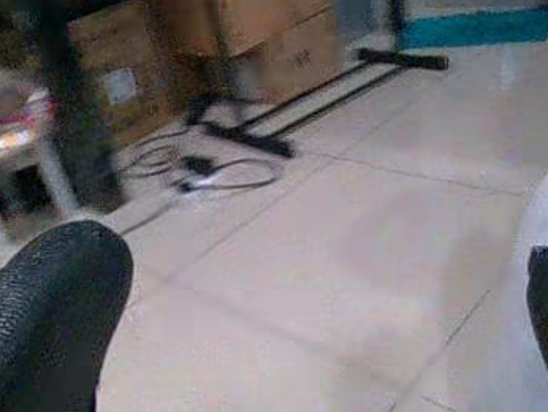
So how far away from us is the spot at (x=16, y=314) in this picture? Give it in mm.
69 millimetres
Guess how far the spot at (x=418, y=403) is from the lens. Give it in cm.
90.7 centimetres
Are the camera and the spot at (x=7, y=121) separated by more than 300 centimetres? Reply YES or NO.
NO
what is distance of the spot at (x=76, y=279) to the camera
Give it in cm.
8.1 centimetres
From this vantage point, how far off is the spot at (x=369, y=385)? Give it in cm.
94.8 centimetres
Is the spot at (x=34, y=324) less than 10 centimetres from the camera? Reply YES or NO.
YES
